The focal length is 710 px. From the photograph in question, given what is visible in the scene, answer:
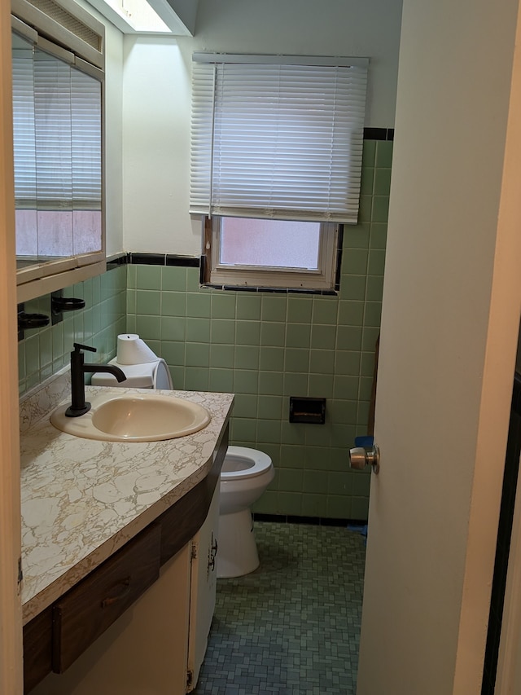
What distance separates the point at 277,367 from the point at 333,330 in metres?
0.33

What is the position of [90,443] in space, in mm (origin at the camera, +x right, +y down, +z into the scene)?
(-486, 275, 2037)

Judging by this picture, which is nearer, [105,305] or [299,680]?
[299,680]

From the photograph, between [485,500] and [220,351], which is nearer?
[485,500]

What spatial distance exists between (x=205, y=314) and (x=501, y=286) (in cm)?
269

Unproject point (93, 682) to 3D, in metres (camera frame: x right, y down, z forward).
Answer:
(-0.48, 0.95, 2.03)

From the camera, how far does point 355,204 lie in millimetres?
3301

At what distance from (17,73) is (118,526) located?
1021mm

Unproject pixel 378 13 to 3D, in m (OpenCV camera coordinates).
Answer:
(0.53, -1.49, 3.17)

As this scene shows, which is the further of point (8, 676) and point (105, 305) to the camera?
point (105, 305)

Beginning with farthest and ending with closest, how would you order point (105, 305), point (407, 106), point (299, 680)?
1. point (105, 305)
2. point (299, 680)
3. point (407, 106)

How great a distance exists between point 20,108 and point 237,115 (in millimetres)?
1764

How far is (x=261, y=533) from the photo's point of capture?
11.5 ft

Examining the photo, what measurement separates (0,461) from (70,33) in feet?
4.64

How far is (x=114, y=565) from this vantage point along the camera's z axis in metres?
1.53

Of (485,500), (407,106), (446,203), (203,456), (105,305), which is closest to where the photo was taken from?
(485,500)

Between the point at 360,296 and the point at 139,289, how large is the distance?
1.06 metres

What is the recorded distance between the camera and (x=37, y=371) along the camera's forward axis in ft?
7.30

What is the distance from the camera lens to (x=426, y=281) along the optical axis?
1.15 meters

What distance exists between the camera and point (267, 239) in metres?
3.47

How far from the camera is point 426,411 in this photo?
112 centimetres

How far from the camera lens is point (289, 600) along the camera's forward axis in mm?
2934

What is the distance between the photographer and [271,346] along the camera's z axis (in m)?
3.46
